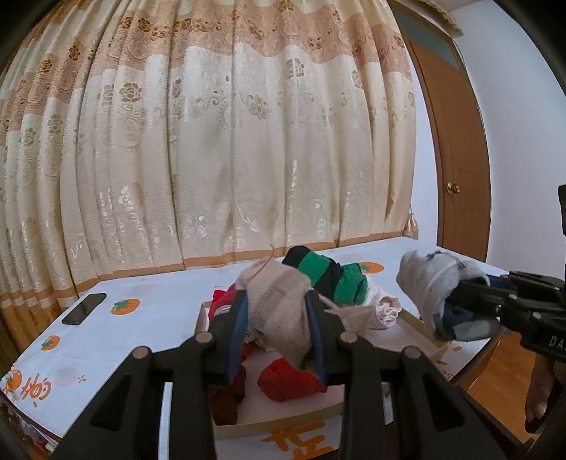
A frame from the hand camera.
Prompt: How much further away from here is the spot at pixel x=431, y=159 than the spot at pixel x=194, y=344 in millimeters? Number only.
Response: 745

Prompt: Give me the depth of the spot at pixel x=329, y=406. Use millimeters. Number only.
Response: 153

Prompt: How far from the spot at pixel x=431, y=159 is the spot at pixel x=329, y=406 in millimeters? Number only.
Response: 1133

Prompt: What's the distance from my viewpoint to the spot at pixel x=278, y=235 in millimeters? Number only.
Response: 685

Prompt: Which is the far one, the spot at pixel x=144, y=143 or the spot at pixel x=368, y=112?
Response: spot at pixel x=368, y=112

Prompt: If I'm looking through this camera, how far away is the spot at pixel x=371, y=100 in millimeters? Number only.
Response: 599

